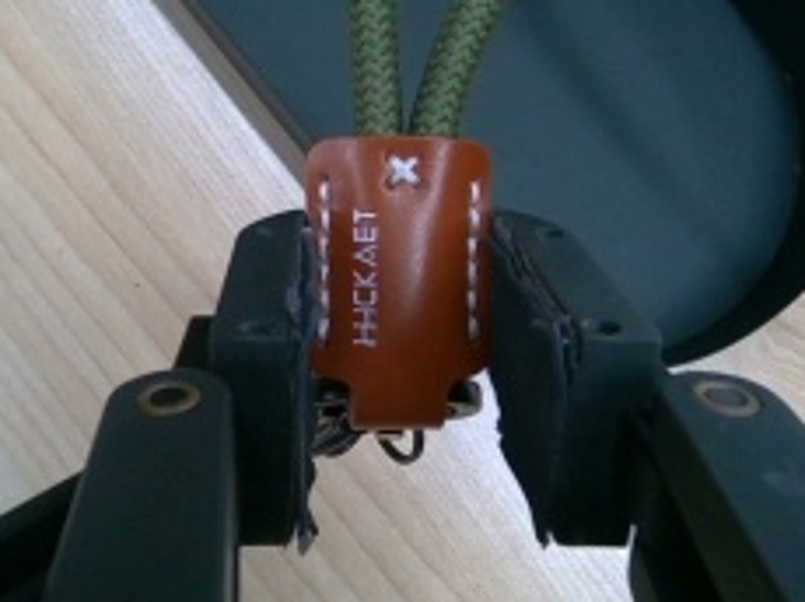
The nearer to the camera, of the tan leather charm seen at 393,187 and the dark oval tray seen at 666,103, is the tan leather charm.
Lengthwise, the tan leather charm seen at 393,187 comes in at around 3.2 centimetres.
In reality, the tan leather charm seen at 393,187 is 1.9 centimetres wide.
